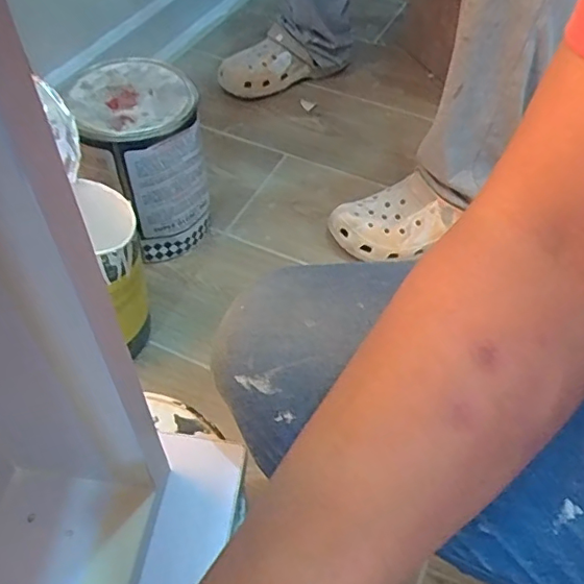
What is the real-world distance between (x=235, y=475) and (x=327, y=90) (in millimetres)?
853

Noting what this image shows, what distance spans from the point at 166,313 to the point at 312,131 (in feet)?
1.419

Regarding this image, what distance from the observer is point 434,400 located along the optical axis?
228mm

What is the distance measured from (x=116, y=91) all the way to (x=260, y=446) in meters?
0.508

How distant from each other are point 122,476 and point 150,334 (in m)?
0.376

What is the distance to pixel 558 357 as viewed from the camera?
24.4 cm

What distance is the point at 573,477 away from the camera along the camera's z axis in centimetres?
28.1

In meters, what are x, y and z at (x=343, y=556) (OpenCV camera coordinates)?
(0.019, 0.096, 0.211)

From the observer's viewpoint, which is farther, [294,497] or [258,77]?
[258,77]

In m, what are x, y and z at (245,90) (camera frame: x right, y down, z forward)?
(-0.080, -0.348, 1.006)

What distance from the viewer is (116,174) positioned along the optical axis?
66.1 cm

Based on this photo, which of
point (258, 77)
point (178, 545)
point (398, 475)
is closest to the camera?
point (398, 475)

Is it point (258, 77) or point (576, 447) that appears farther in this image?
point (258, 77)

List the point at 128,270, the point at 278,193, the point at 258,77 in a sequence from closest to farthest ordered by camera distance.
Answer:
the point at 128,270, the point at 278,193, the point at 258,77

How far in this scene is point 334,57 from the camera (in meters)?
1.054

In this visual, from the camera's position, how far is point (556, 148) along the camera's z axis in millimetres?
238

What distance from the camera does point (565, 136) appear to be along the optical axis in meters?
0.235

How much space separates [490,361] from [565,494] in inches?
3.90

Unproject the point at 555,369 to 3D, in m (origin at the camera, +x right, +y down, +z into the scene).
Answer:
(0.110, 0.032, 0.243)

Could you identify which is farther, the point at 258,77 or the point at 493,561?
the point at 258,77

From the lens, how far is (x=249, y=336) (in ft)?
1.112

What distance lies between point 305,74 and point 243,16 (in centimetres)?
29.0

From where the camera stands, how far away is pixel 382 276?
1.129 feet
